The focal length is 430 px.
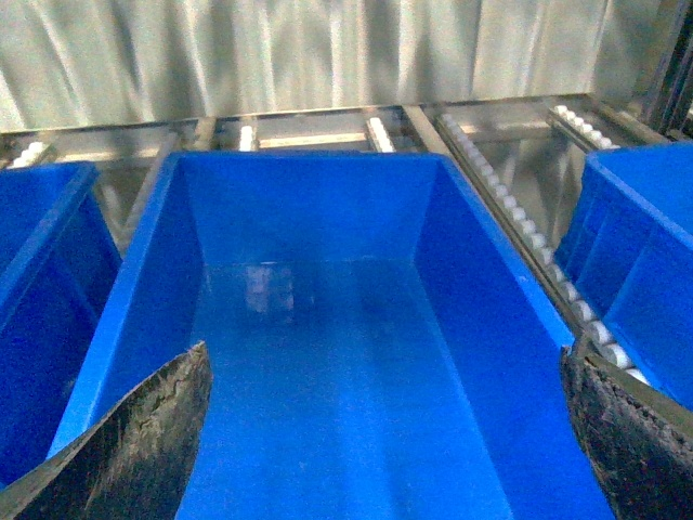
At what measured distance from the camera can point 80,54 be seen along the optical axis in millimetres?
912

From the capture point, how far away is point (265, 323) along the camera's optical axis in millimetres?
556

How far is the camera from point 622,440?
8.0cm

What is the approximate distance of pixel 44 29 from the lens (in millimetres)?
885

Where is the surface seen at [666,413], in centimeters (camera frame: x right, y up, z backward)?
(5.4, -2.5, -7.3)

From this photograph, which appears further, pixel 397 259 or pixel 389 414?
pixel 397 259

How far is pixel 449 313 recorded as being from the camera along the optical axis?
1.790 feet

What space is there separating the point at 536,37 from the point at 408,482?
104.7 cm

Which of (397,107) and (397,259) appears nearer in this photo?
(397,259)

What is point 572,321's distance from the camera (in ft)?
1.80

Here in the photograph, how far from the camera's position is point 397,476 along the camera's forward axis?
40.7 centimetres

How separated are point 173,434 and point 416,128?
95.6 cm

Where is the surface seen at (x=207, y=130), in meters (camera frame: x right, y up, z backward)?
(-0.313, 0.304, -0.966)

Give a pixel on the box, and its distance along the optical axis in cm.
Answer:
[142,282], 37.9 cm

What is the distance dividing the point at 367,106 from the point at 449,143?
0.23 metres

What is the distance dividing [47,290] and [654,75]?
117.6cm

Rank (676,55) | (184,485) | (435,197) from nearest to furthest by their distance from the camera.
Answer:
1. (184,485)
2. (435,197)
3. (676,55)

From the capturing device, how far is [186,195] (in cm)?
55.8
